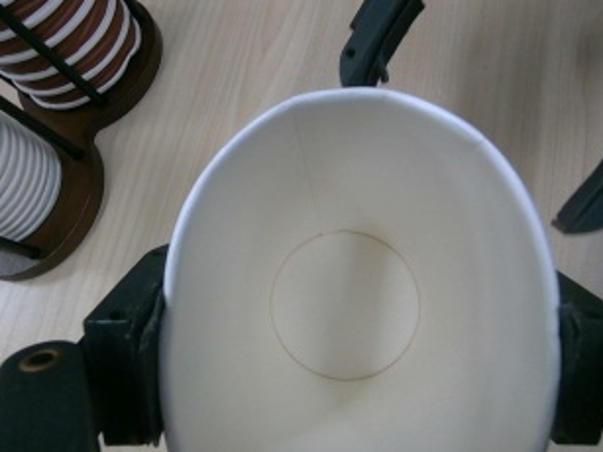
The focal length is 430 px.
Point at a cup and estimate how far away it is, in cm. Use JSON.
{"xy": [354, 295], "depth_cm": 11.5}
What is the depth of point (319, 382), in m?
0.112
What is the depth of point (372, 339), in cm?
11.5
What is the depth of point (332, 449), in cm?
9.0
